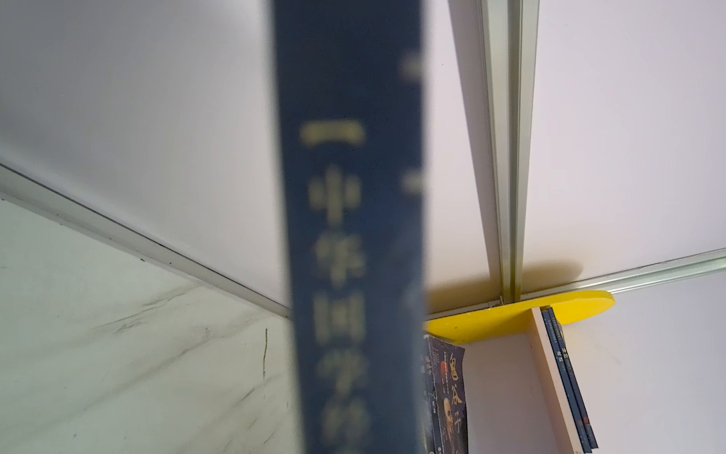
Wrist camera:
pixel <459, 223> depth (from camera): 17.4 inches
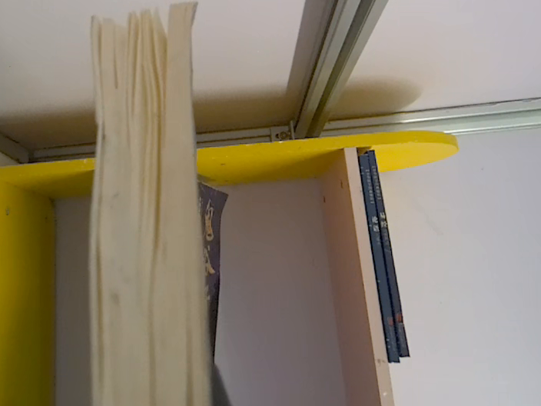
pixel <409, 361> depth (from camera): 29.9 inches
